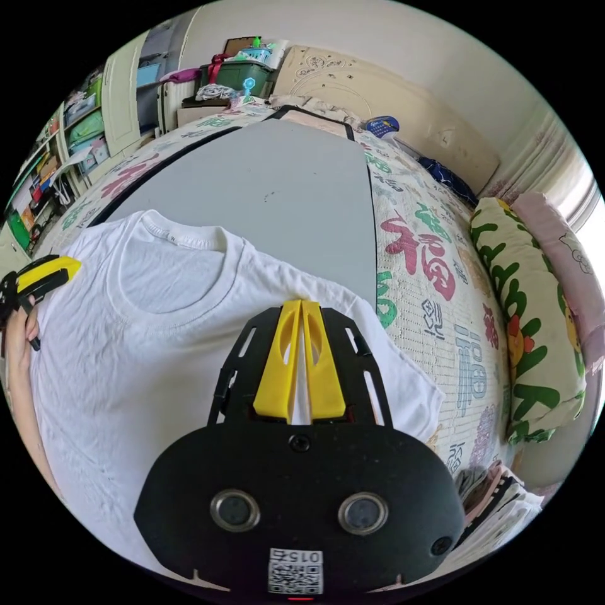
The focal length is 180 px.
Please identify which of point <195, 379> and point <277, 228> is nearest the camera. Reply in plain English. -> point <195, 379>
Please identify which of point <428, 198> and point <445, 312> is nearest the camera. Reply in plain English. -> point <445, 312>
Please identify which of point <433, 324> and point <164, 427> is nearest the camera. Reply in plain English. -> point <164, 427>
